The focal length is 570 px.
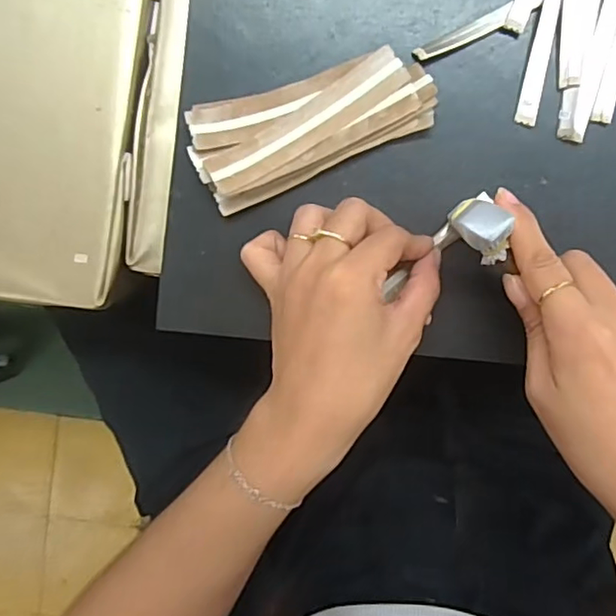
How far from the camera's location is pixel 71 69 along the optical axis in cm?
34.9

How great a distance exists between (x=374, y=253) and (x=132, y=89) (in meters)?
0.19

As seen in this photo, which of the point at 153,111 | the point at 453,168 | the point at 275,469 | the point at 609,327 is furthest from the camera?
the point at 153,111

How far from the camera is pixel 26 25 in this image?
34.8cm

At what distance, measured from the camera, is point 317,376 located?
0.887 ft

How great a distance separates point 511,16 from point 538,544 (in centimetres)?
34.6

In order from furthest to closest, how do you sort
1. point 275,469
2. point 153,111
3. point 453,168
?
point 153,111 → point 453,168 → point 275,469

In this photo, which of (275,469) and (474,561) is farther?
(474,561)

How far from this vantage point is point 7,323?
1.14 meters

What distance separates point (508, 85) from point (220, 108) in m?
0.16

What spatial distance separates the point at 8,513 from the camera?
4.008 ft

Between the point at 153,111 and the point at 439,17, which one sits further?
the point at 153,111

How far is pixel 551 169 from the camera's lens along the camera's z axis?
0.31 m

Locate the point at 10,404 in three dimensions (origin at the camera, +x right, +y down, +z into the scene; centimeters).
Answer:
(-55.0, 17.2, 117.8)

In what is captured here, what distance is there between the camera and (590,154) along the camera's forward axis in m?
0.30

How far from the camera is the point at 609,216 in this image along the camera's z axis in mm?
309

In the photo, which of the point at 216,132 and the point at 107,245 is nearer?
the point at 216,132

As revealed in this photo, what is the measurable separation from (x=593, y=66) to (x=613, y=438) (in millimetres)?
203

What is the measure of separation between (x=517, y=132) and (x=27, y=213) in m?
0.30

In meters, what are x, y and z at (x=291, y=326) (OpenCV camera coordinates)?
(-0.007, 0.008, 0.284)

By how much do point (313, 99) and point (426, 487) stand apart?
0.27 m

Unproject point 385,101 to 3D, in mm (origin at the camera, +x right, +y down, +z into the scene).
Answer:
(44, -116, 303)

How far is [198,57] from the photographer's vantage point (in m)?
0.32
